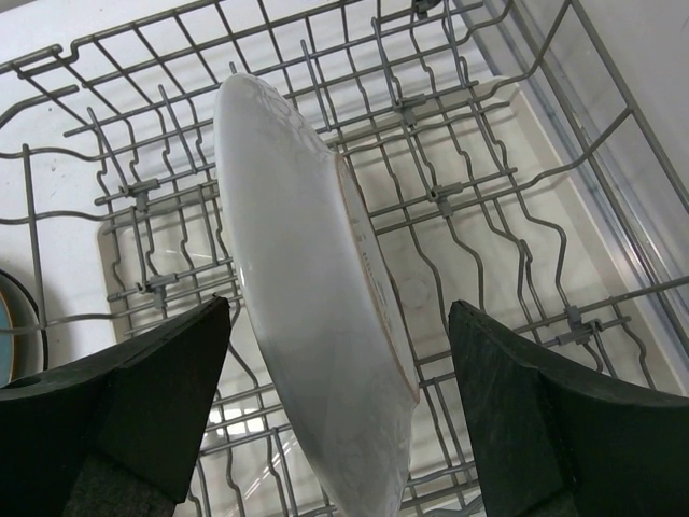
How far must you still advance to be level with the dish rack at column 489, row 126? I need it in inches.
8.7 in
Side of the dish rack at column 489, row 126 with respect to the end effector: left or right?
Right
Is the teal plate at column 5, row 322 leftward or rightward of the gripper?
Left
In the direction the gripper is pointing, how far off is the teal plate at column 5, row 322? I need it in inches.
3.8 in
